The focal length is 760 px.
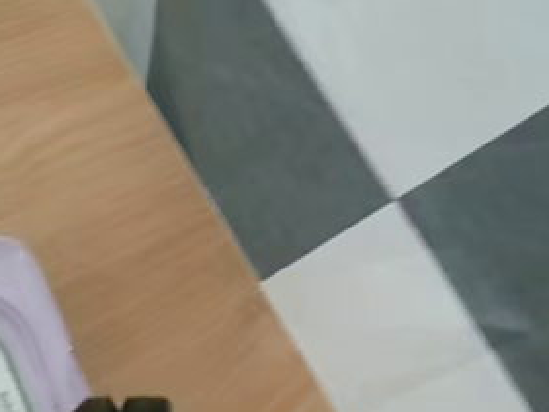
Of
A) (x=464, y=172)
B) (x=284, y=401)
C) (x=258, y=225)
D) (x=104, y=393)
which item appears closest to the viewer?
(x=104, y=393)

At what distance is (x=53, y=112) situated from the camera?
24.8 cm

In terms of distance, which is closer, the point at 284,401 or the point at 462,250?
the point at 284,401

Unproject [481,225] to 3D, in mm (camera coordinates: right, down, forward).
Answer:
(78, 8, 293)

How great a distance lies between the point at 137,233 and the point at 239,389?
0.196ft

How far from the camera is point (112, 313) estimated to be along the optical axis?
23.1cm

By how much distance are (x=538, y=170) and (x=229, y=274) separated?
0.393 feet

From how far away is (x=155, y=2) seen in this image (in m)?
0.284

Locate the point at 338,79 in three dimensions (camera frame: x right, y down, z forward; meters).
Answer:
(0.025, -0.049, 0.300)

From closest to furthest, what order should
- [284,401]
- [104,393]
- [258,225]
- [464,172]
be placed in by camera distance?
[104,393], [284,401], [258,225], [464,172]

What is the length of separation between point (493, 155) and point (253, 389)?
12.6 cm

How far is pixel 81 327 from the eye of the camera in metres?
0.225

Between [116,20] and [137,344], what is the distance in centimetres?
11.8

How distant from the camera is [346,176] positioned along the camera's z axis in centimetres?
28.7

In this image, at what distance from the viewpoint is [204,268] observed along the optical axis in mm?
249

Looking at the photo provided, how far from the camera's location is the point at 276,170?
279 millimetres

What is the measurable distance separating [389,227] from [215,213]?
0.068 meters

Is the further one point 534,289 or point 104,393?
point 534,289

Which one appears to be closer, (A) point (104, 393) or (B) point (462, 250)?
(A) point (104, 393)

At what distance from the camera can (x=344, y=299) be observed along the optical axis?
0.269 m

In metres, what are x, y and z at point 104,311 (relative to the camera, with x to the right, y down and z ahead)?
(-0.053, 0.033, 0.230)

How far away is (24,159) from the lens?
0.237 metres
